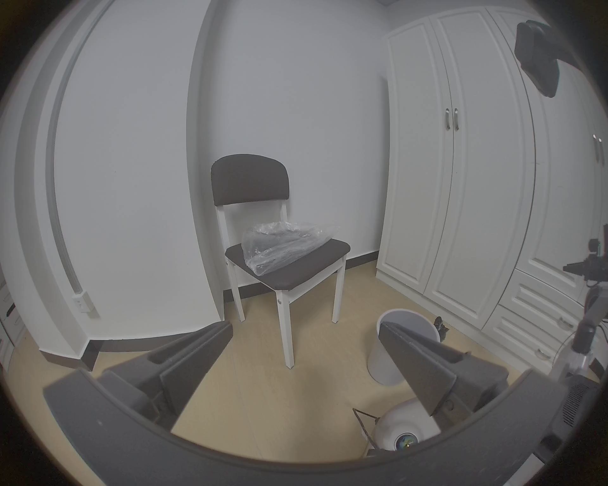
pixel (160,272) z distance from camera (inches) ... 19
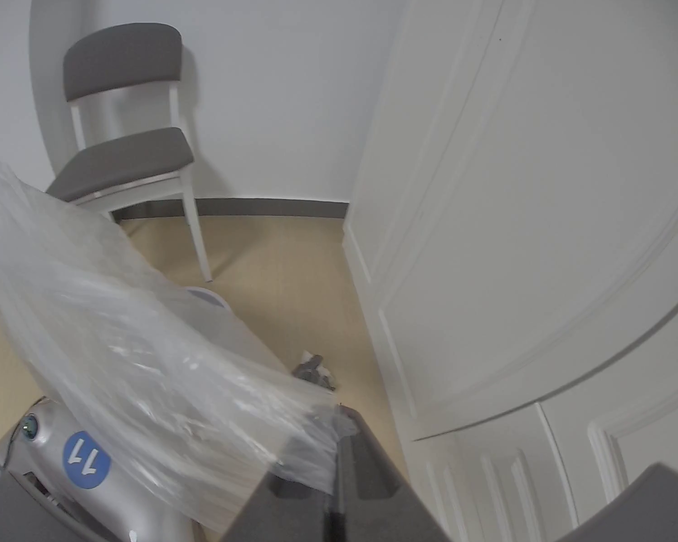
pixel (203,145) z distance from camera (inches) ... 31
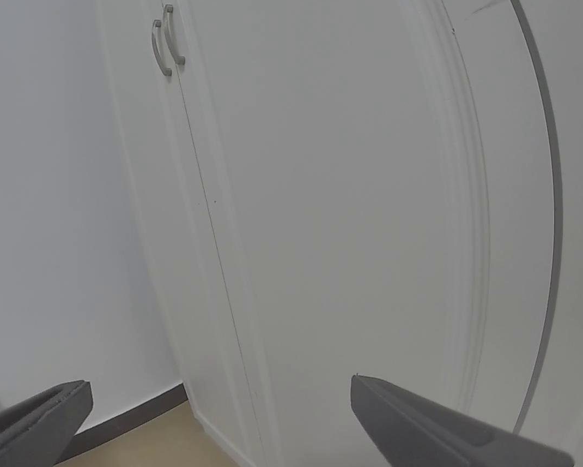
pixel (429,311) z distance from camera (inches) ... 9
